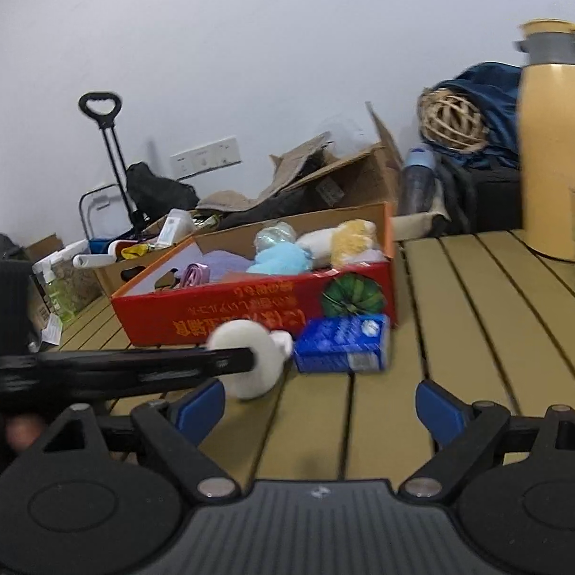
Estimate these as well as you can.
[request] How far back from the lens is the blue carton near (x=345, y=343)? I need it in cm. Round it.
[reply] 28
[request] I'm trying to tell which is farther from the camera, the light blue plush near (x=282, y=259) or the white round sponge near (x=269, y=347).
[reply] light blue plush
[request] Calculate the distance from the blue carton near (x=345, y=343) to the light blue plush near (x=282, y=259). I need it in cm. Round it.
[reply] 19
